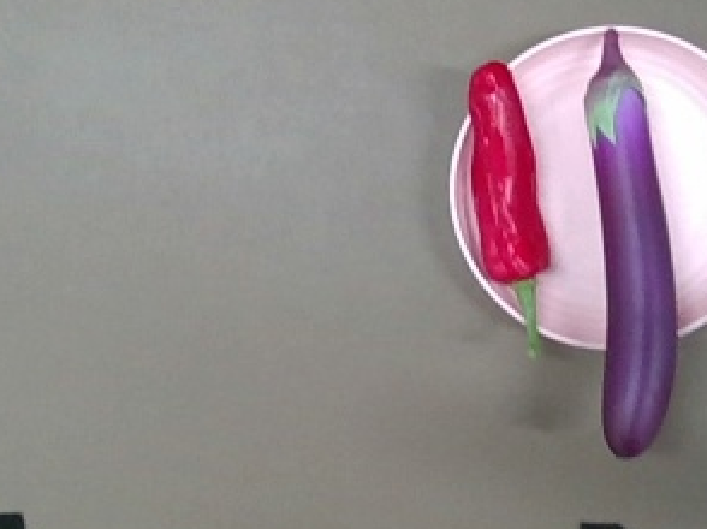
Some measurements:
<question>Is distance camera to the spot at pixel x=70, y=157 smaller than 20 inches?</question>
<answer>no</answer>
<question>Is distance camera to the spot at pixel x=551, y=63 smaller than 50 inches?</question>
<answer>yes</answer>
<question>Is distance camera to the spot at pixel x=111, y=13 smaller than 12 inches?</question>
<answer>no</answer>
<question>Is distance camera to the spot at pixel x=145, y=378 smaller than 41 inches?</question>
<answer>yes</answer>
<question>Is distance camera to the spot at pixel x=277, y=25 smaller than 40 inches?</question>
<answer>yes</answer>
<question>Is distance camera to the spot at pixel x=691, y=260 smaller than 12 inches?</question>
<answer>no</answer>
